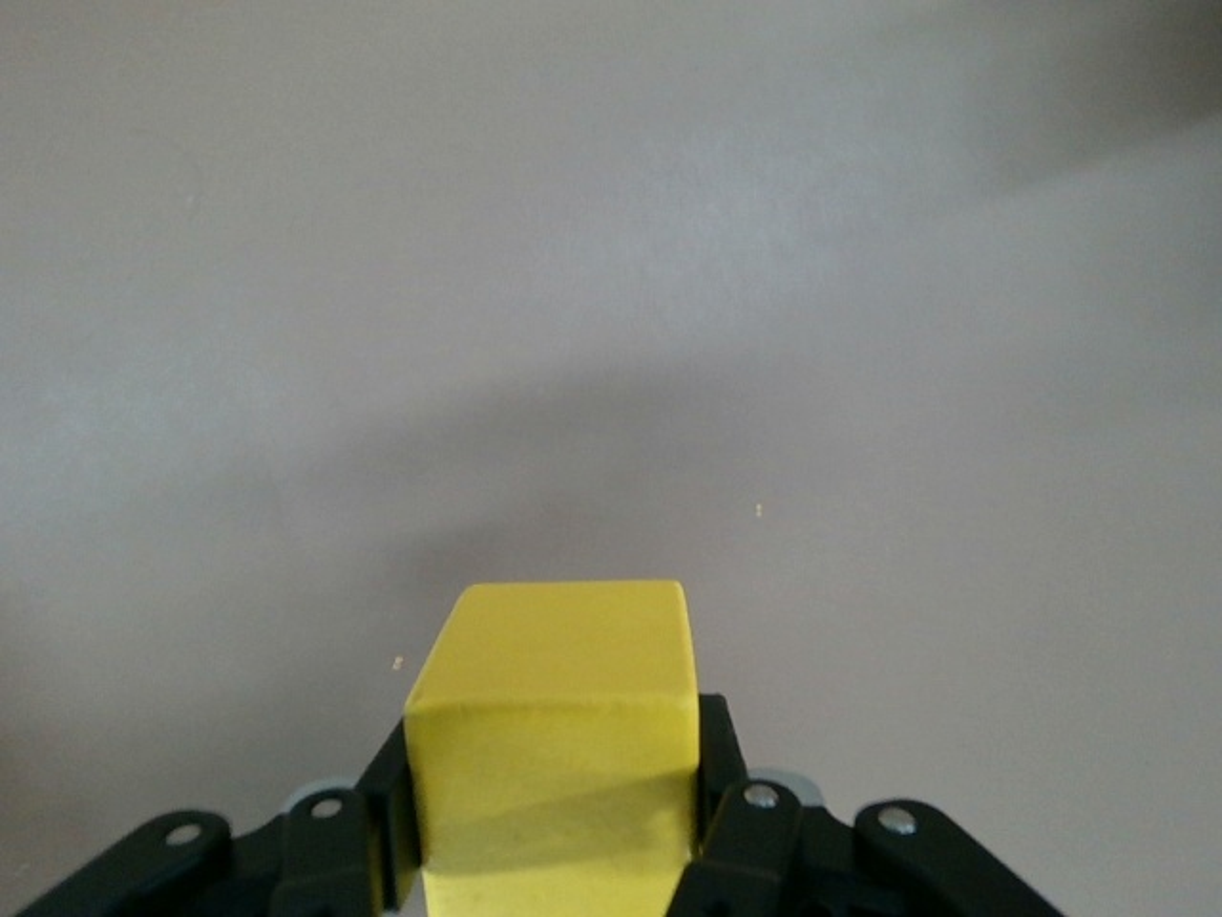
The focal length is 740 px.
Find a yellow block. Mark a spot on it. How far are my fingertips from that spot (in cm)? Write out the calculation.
Where the fingertips would meet: at (567, 730), depth: about 16.4 cm
Yellow block: at (554, 721), depth: about 12.0 cm
Ahead = object depth - fingertip depth = 12.0 - 16.4 = -4.4 cm
Right of the fingertips: about 0.1 cm
Down from the fingertips: about -1.7 cm
Distance = sqrt(ahead^2 + right^2 + down^2) = sqrt((-4.4)^2 + 0.1^2 + (-1.7)^2) = 4.7 cm
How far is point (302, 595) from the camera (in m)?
0.466
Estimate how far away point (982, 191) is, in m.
0.407
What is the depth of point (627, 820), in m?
0.124
